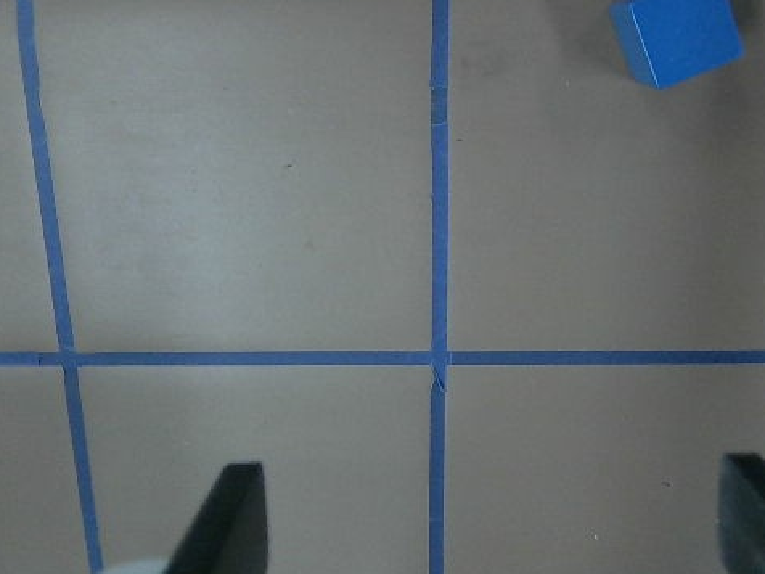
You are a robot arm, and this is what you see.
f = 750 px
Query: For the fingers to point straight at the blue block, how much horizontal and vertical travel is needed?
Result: Slide 11.6cm to the right and 12.2cm up.
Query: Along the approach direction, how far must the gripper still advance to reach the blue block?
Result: Close to 24.7cm.
